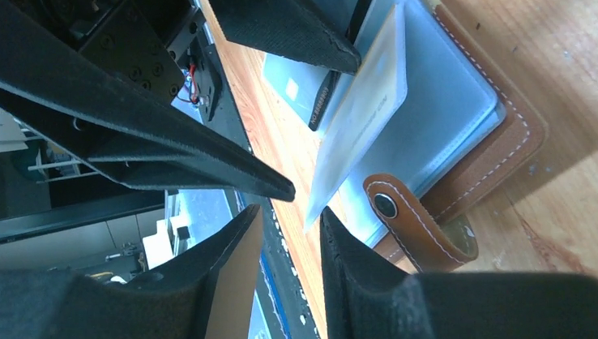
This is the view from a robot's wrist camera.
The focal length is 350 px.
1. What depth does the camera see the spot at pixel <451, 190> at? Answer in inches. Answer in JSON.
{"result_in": 4.6}
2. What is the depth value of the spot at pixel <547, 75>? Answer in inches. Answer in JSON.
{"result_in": 3.8}
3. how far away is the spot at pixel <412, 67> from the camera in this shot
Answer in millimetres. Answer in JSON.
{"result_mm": 121}
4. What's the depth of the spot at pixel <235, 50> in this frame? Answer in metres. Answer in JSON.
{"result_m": 0.321}
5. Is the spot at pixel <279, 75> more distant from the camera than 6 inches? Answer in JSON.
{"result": true}
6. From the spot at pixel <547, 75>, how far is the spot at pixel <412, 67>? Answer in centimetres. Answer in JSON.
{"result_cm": 4.0}
